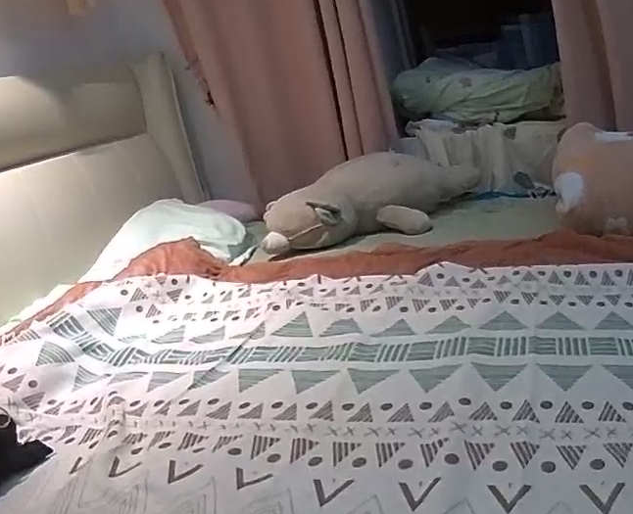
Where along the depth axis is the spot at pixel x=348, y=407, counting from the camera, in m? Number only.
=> 0.646
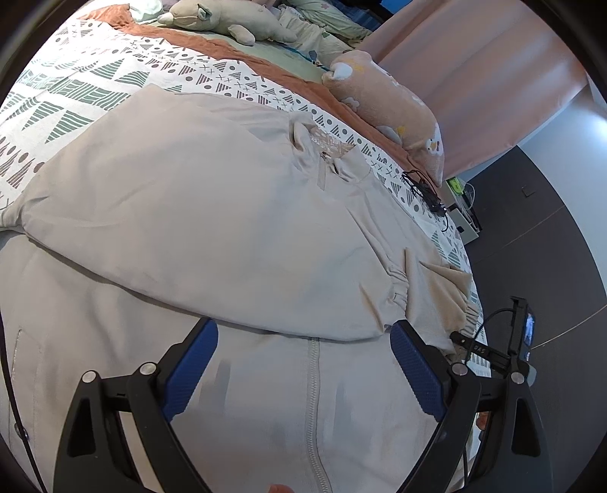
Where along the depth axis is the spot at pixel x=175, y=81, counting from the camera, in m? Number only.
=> 0.278
